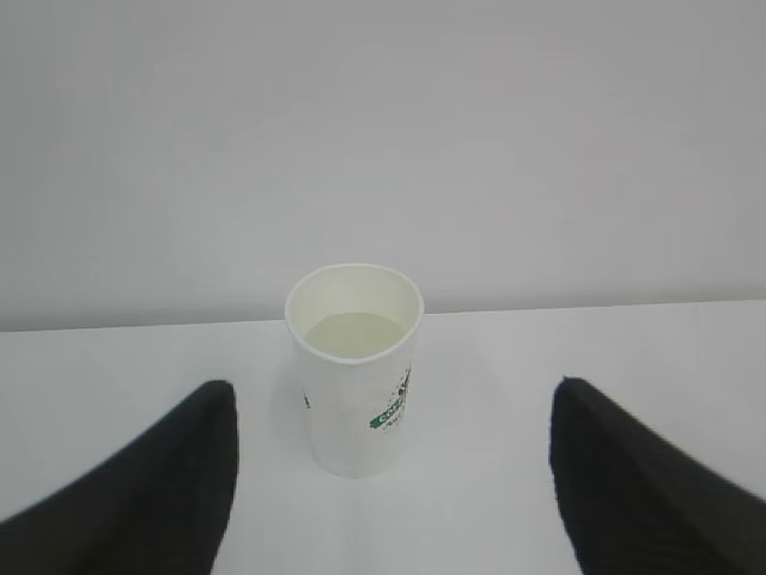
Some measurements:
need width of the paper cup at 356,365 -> 0.068 m
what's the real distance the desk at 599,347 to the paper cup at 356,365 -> 0.267 m
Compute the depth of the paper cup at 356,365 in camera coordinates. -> 0.299 m
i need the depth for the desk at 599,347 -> 0.485 m
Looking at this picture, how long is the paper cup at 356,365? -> 0.132 m
